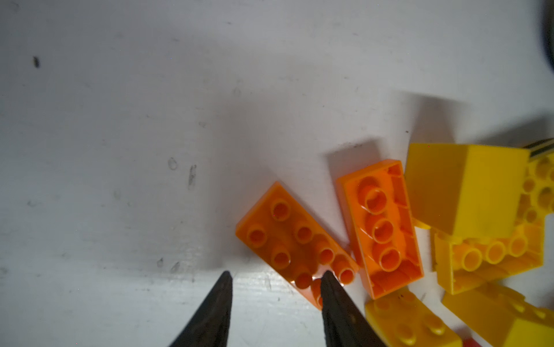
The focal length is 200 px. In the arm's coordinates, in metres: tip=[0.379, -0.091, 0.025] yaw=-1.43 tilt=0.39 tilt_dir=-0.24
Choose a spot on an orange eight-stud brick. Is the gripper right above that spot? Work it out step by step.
Orange eight-stud brick: pixel (288, 240)
Going straight down, the gripper lands at: (270, 264)
Error right in the image: about 0.006 m
Error up in the image: about 0.017 m
Image right, in the arm's axes = (cos(yaw), sin(yaw)) = (cos(-1.43), sin(-1.43)) = (0.140, -0.990)
Image up, in the arm's axes = (-sin(yaw), cos(yaw)) = (0.990, 0.140)
Move = error right * image right + error up * image up = 0.006 * (0.140, -0.990) + 0.017 * (0.990, 0.140) = (0.018, -0.004) m
Goal = tip + move = (0.379, -0.091) + (0.018, -0.004) = (0.397, -0.095) m
Distance to move = sqrt(0.018^2 + (-0.004)^2) = 0.018 m
Lined up (within 0.02 m)? 0.018 < 0.02, so yes
